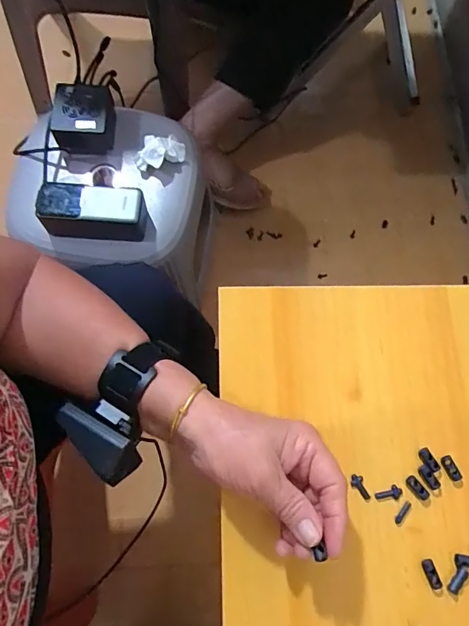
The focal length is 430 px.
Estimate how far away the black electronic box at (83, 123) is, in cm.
60.8
